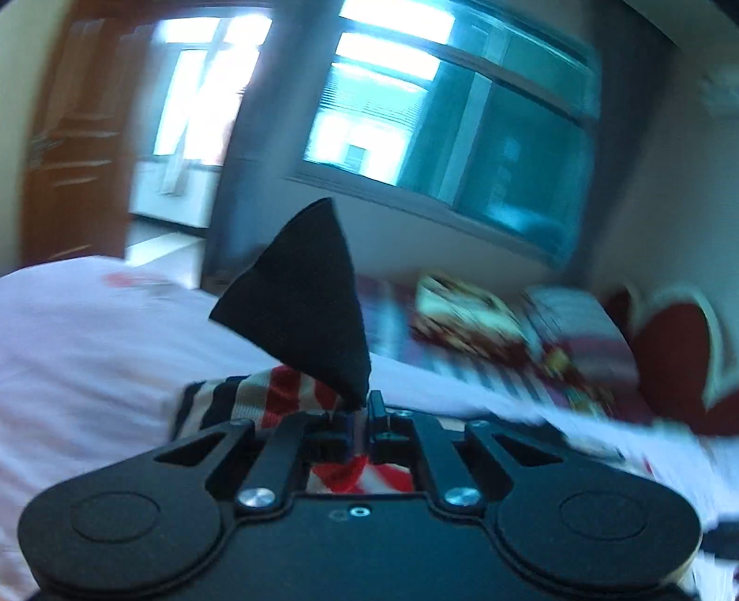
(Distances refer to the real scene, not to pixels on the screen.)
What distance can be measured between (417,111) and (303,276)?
1877mm

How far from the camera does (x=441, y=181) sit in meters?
1.772

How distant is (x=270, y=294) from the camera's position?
0.109m

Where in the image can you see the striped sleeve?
(258, 404)

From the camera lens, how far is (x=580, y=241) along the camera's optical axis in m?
1.647

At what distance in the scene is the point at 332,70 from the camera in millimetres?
1522

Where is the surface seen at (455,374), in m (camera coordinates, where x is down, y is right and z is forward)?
(0.241, 0.281, 1.085)

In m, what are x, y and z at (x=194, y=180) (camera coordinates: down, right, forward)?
(-1.157, -1.643, 2.840)

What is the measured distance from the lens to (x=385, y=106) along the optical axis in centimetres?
166.3

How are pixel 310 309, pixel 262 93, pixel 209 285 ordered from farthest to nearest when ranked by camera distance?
pixel 209 285
pixel 262 93
pixel 310 309

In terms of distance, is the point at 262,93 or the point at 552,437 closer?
the point at 552,437

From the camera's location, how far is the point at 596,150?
4.752ft

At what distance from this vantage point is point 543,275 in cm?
178.2

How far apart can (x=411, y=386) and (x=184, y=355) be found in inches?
10.94

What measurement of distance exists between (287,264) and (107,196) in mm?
2125

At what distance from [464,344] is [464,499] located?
1215 mm

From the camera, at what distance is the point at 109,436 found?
0.667ft
